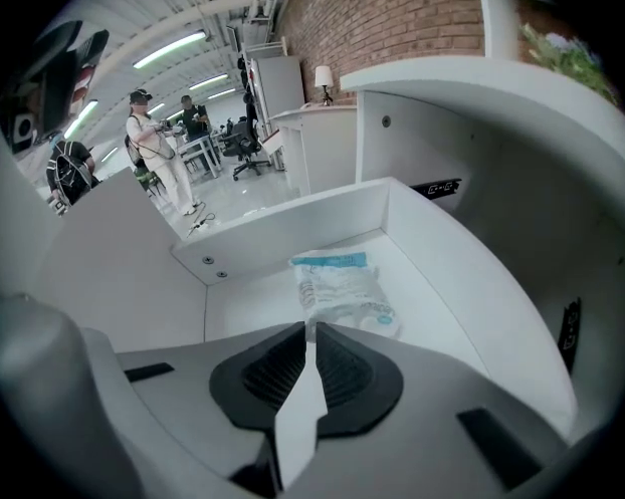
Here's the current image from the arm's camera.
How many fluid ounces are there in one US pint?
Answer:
16 fluid ounces
The spot at (295, 192): more than 300 centimetres from the lens or not? Reply YES or NO.
Answer:
NO
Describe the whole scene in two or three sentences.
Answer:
In the foreground, a gripper is positioned over an open white drawer that holds a clear, white and blue plastic packet. Behind it is a bright indoor workspace with a few people, an office chair, a lamp and a brick-patterned wall. Long ceiling lights run overhead.
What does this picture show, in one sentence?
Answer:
A gripper's wide-angle camera looks into an open white drawer with a plastic packet inside, with people standing in a workspace behind it.
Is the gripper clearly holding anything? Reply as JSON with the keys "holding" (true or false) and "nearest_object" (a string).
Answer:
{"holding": false, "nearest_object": "plastic packet"}
Which has more distance from the camera: the spot at (194, 217) or the drawer at pixel (288, 234)?
Answer:
the spot at (194, 217)
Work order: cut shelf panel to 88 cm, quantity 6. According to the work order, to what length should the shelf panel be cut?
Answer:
The shelf panel should be cut to 88 cm.
